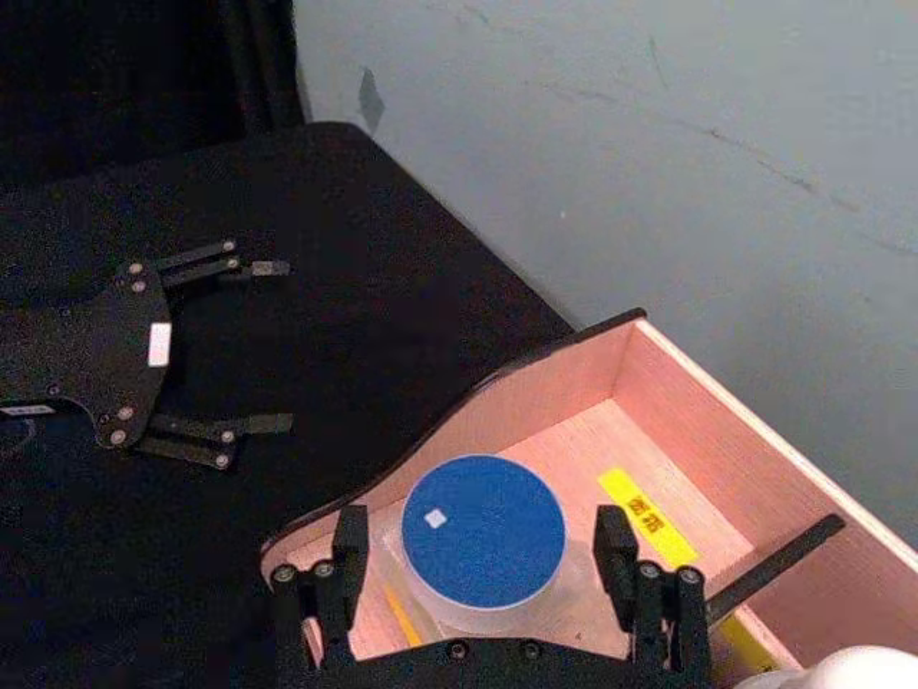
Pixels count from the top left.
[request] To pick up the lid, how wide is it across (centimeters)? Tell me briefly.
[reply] Probably around 5.2 centimetres.
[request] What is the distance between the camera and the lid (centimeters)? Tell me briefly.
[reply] Roughly 17.7 centimetres.
